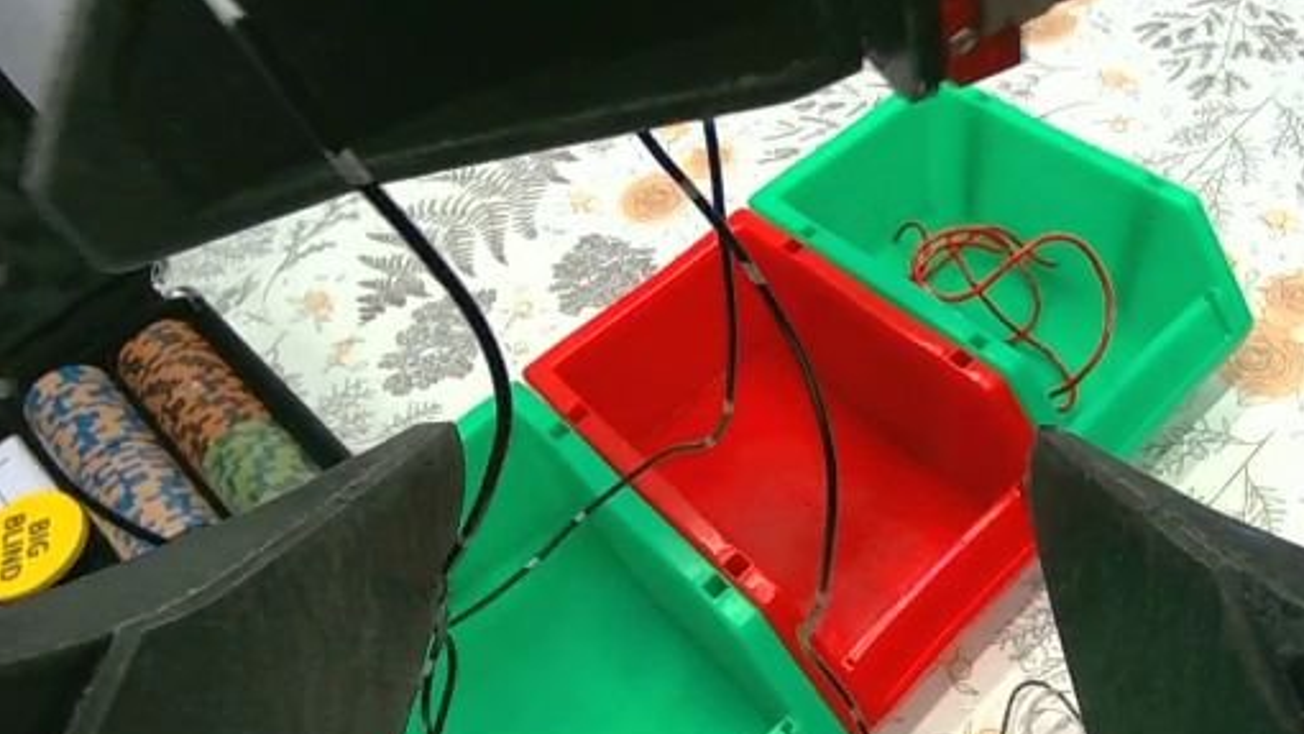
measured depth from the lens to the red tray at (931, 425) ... 0.402 m
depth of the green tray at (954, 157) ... 0.485 m
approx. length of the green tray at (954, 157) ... 0.183 m
